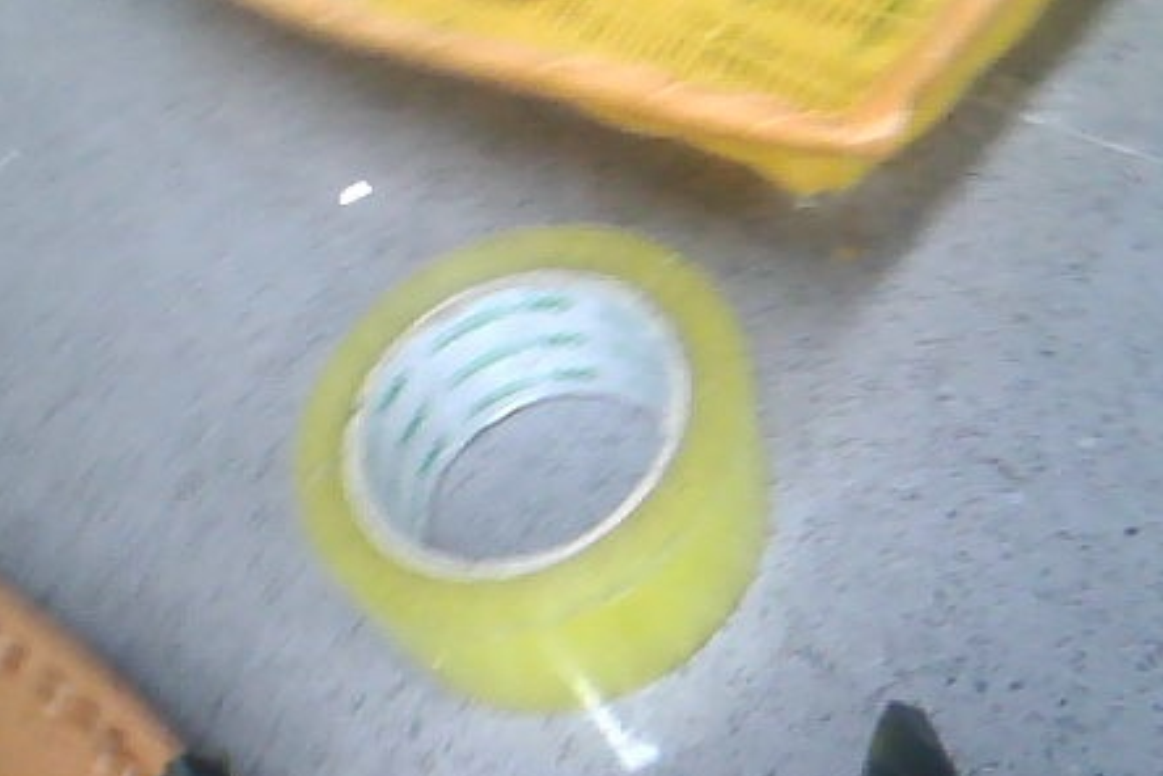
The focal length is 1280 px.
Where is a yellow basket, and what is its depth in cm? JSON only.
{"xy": [763, 61], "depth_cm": 37.5}
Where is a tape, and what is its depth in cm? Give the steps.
Position in the image: (530, 318)
Edge pixels: (385, 629), (717, 298)
Span in pixels = sqrt((717 - 385)**2 + (629 - 298)**2) = 469 px
Actual span ~ 10.9 cm
Distance = focal length * actual span / span in pixels = 1280 * 10.9 / 469 = 29.7 cm
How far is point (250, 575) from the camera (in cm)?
35.8
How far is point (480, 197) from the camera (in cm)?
40.0
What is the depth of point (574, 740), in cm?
31.2
